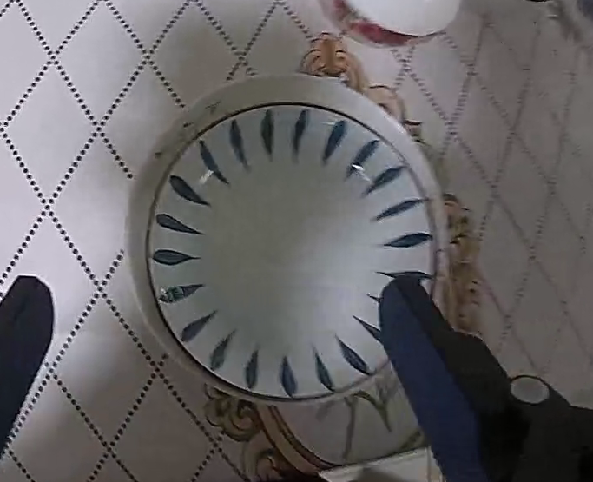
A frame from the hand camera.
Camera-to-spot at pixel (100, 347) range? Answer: 320 mm
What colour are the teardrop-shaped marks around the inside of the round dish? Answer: The marks are dark blue.
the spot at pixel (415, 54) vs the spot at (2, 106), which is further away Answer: the spot at pixel (415, 54)
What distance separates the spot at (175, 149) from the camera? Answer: 306 mm
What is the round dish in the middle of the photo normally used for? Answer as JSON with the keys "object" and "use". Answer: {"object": "round dish", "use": "holding or serving food"}
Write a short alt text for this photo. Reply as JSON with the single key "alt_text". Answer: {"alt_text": "A round patterned dish on a surface with dotted diamond lines and ornate scrolls, seen from above between two dark gripper fingers."}
